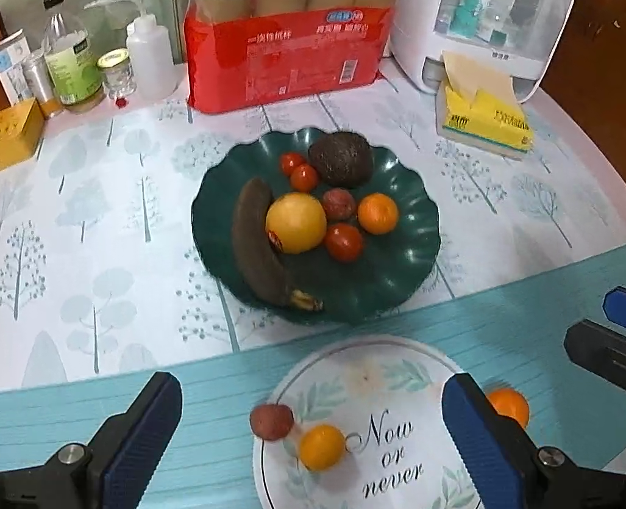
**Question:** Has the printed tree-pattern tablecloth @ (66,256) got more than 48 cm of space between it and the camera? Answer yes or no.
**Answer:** No.

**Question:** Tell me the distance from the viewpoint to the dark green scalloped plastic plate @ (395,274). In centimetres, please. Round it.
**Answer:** 34 cm.

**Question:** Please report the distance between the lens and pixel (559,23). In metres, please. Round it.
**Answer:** 0.42 m.

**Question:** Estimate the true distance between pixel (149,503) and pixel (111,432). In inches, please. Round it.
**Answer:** 9 in.

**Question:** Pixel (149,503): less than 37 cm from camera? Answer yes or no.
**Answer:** Yes.

